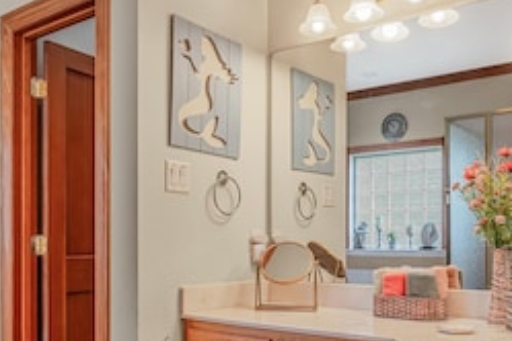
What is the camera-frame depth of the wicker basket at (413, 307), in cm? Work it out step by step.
Edges: (372, 305), (446, 311)
Physical size across the view ≈ 27.1 cm
Size in the image = √((446 − 372)² + (311 − 305)²) = 74 px
Focal length ≈ 570 px
Distance = focal length × physical size / size in the image = 570 × 27.1 / 74 = 208.7 cm
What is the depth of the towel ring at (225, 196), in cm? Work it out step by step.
Edges: (223, 169), (223, 223)
Physical size across the view ≈ 22.6 cm
Size in the image = 223 − 169 = 54 px
Distance = focal length × physical size / size in the image = 570 × 22.6 / 54 = 238.6 cm
